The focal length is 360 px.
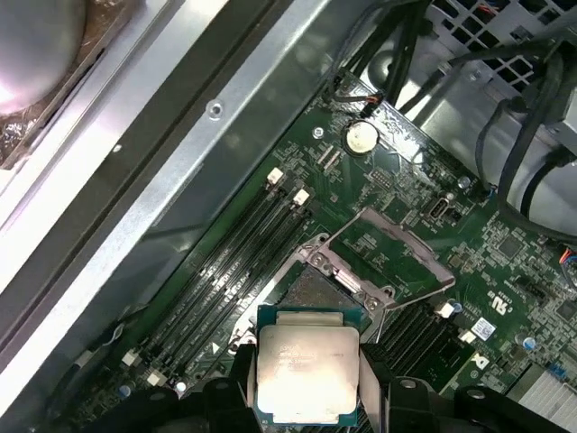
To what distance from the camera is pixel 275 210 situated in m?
0.23

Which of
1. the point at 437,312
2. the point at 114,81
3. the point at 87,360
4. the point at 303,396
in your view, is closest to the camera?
the point at 303,396

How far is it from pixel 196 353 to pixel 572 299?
10.07 inches

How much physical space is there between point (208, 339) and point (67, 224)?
0.17 m

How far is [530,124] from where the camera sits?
0.547 ft

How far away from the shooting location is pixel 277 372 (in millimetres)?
151

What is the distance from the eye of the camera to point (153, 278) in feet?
0.75

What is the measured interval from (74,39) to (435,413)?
0.974 ft

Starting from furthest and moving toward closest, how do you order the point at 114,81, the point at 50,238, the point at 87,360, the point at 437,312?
the point at 114,81 → the point at 437,312 → the point at 87,360 → the point at 50,238

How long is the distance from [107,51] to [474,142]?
271 mm

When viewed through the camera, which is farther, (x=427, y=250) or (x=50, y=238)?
(x=427, y=250)

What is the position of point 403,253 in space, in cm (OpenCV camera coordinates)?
(7.8, 2.1, 23.8)

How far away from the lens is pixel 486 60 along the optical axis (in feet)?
0.77

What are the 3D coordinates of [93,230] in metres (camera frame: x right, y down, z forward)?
(-0.048, 0.002, 0.088)

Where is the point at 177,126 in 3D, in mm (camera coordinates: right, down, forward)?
(-27, -23, 86)

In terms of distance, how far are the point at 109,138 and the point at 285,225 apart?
148mm

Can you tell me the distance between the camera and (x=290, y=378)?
15.1cm

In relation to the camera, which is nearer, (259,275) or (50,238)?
(50,238)

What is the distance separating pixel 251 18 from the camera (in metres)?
0.08

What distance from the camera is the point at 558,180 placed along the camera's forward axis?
9.64 inches

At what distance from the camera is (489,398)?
101 millimetres

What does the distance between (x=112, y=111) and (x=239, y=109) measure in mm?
218

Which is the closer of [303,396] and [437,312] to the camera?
[303,396]
